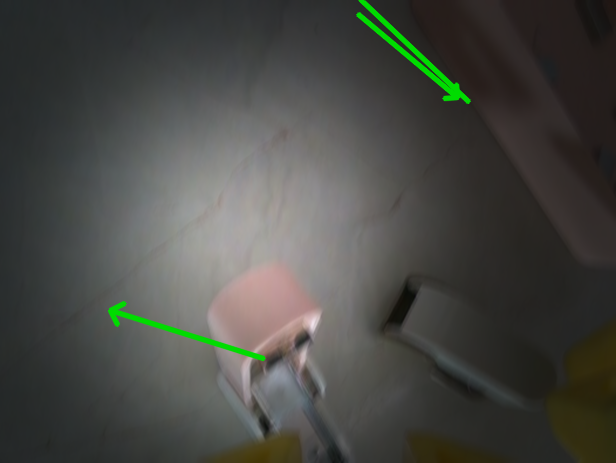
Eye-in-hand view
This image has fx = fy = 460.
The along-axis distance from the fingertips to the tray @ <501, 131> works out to fifteen centimetres.
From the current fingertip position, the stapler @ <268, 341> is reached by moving two centimetres left, two centimetres up and one centimetre forward.
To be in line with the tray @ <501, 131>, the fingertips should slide seven centimetres right.
